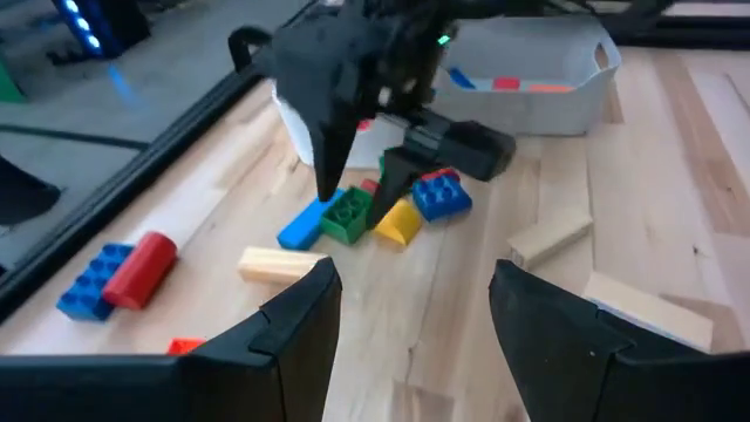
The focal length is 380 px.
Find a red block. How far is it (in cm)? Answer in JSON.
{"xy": [136, 279], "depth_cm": 30.1}
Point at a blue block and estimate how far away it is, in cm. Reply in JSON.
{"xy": [82, 304], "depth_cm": 28.9}
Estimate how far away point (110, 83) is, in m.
2.831
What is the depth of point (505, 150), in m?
0.205
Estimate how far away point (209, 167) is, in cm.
43.7
